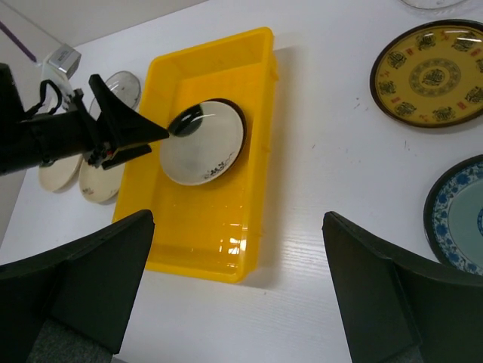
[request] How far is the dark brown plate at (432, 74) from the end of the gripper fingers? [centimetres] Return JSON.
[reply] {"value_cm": 36.1}
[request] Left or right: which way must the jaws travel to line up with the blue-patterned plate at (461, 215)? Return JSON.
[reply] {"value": "right"}
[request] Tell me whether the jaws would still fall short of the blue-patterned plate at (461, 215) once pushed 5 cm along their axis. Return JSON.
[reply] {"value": true}
